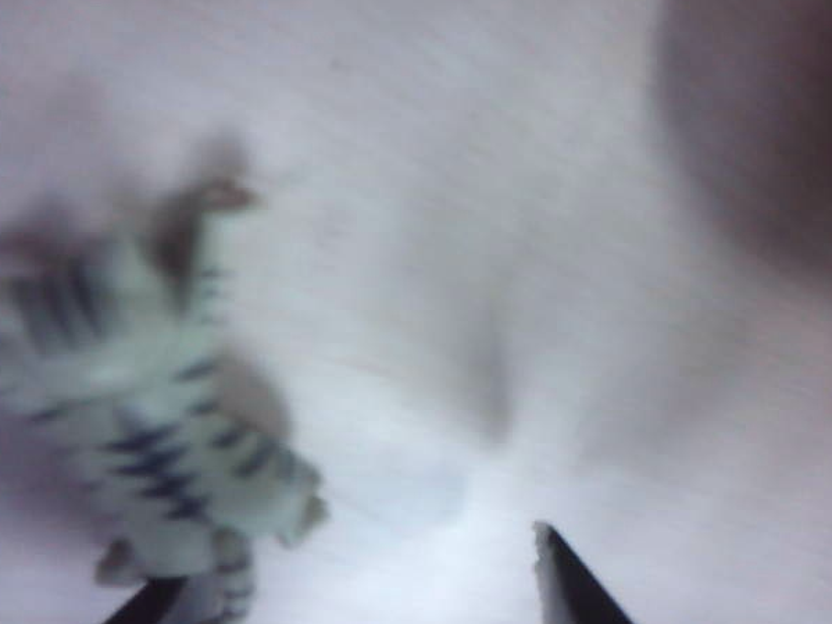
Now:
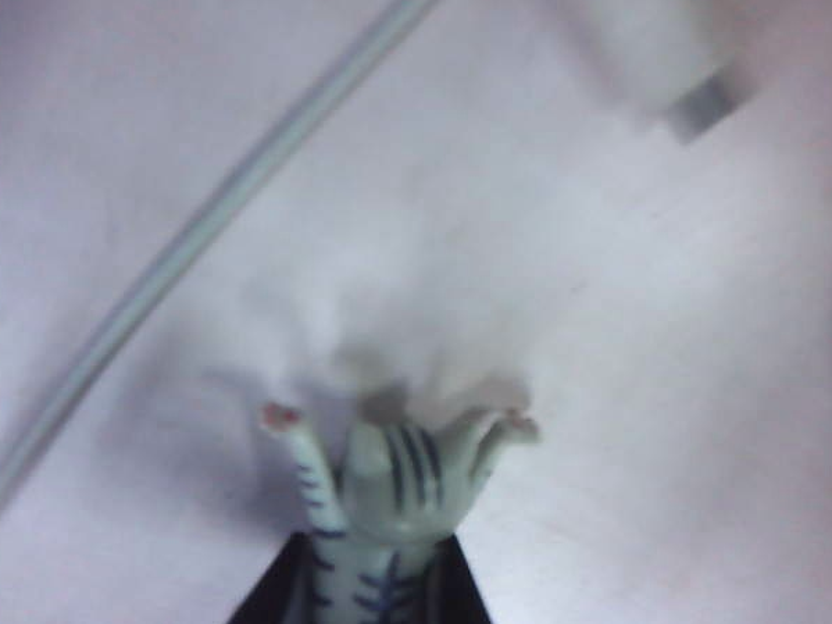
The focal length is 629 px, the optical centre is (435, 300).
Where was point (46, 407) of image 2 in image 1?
out of view
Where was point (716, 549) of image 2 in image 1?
[550, 376]
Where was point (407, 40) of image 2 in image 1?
out of view
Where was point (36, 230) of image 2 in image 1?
out of view
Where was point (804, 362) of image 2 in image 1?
[634, 160]
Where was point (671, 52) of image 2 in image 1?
out of view
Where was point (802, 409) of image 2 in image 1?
[633, 215]
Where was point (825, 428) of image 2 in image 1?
[659, 236]
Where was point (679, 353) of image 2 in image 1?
[495, 155]
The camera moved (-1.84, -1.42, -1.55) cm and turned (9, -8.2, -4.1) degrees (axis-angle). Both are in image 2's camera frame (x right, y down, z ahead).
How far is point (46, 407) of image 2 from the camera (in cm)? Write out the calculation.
Same point in image 1: out of view, so can't triangulate
Depth ≈ 9.6 cm
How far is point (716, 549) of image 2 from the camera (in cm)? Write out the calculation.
Same point in image 1: (550, 376)
Lens distortion: small
With the camera's turn undone = (550, 376) rotated by (-9, 8.2, 4.1) degrees = (642, 496)
Parallax in x = 642 - 716 = -74 px
Pixels from centre = 642 - 435 = 207 px
Depth = (focal length * move right - pixels from centre * move ahead) / parallax = (629 * (-1.84) - 207 * (-1.55)) / (-74) = (-1157.36 - (-320.85)) / (-74) = -836.51 / (-74) = 11.3 cm
